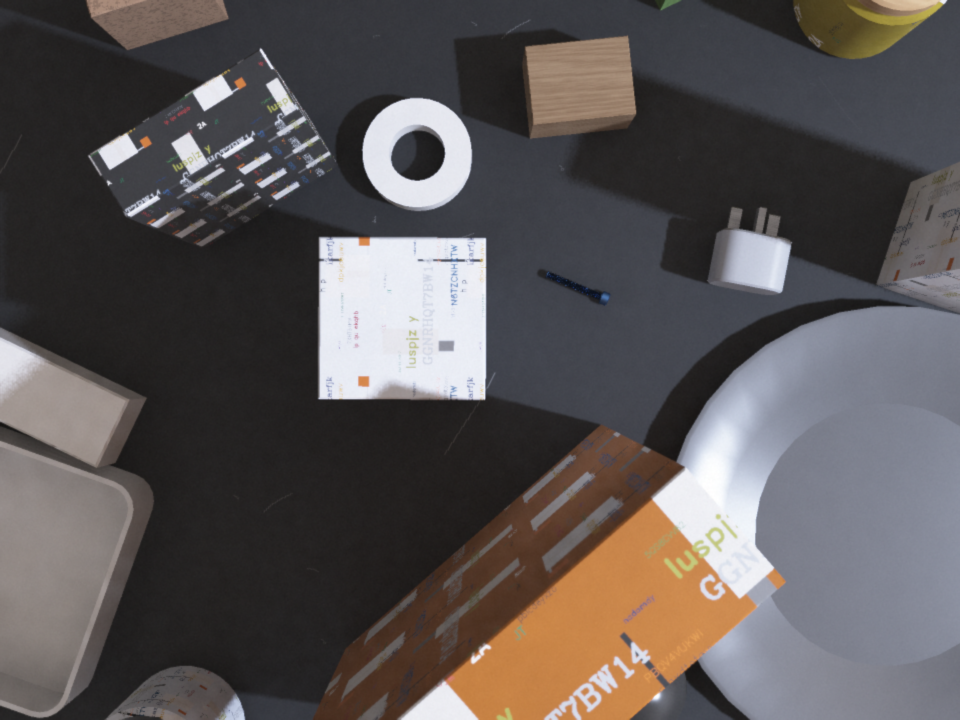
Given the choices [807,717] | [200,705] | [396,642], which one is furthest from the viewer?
[807,717]

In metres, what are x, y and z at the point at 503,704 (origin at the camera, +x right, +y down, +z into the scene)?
(0.008, 0.118, 0.445)

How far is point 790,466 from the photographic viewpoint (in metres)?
0.751

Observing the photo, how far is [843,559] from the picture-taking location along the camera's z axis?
2.462ft

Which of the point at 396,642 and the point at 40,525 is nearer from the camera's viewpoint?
the point at 396,642

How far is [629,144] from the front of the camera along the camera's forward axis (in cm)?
75.5

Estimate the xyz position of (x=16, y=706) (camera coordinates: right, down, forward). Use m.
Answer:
(-0.253, 0.189, 0.710)

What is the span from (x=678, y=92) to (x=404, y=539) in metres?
0.304

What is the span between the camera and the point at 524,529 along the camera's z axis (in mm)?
616

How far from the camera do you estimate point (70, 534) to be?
75.2 centimetres

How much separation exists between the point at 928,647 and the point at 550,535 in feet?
1.065

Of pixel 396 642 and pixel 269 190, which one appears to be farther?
pixel 269 190

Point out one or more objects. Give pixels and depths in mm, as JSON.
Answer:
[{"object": "plug", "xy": [750, 255], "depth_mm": 717}]

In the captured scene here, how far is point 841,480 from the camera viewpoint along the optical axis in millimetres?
751

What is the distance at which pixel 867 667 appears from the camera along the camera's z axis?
750 millimetres

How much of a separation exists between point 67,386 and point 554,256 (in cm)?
28.3

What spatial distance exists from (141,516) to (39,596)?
82 millimetres

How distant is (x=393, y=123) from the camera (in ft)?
2.415
